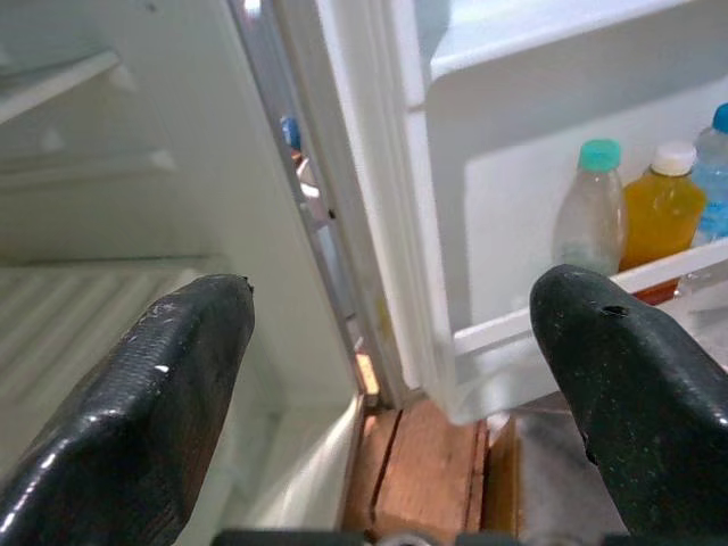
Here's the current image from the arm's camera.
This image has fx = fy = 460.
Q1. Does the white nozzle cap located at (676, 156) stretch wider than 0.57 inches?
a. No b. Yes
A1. b

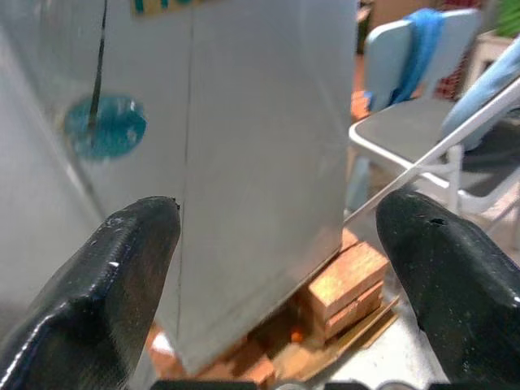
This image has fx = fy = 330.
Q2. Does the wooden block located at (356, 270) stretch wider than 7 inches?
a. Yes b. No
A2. b

